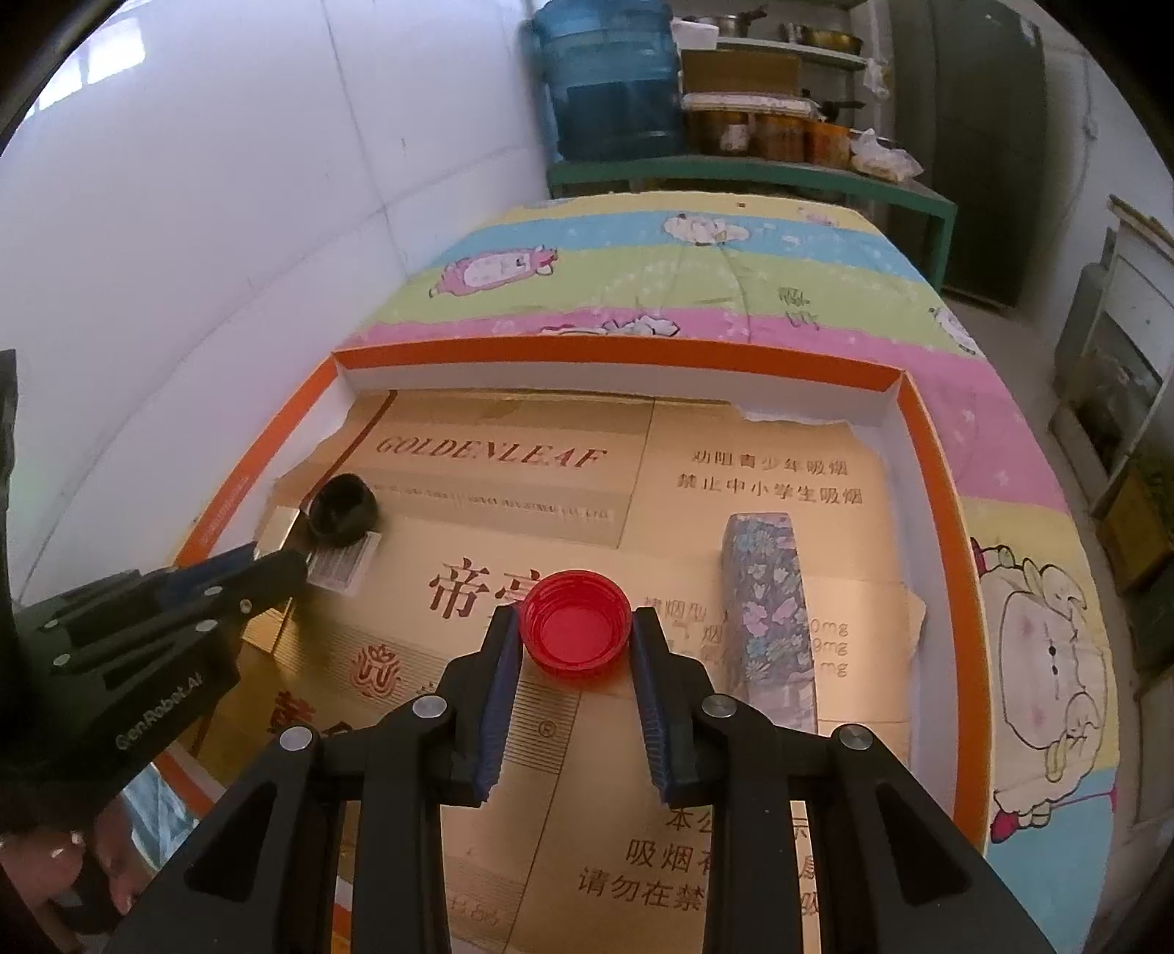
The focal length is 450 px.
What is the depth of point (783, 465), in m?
0.165
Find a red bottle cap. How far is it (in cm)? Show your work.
Location: (577, 617)
Endpoints: (575, 570), (575, 678)
Span in pixels = 678 - 570 = 108 px
Real span: about 3.0 cm
Distance = focal length * real span / span in pixels = 450 * 3.0 / 108 = 12.5 cm
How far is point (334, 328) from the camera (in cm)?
32.6
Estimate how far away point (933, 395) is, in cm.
18.4
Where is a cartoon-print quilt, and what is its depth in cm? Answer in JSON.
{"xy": [789, 273], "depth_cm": 28.5}
